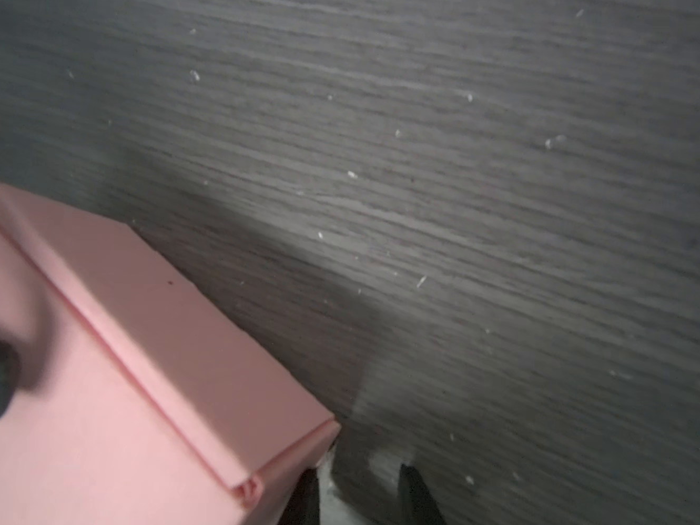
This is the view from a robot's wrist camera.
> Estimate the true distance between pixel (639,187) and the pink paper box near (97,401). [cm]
about 13.2 centimeters
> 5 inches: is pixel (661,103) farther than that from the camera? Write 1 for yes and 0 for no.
0
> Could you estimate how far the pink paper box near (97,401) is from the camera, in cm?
about 7.5 centimeters
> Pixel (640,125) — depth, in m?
about 0.086 meters
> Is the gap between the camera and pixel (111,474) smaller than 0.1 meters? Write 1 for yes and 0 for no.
1
